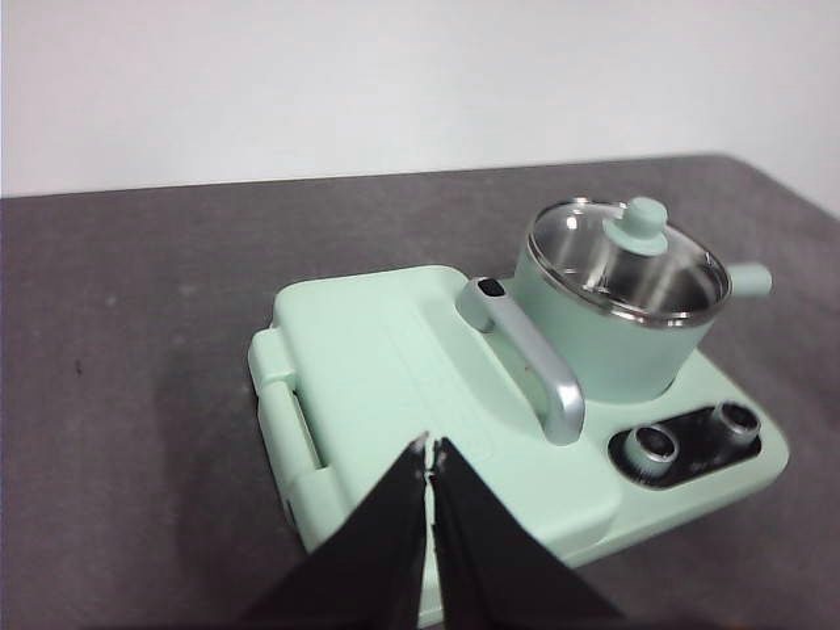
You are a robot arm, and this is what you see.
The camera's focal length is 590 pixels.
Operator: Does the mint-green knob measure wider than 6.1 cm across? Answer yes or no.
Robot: No.
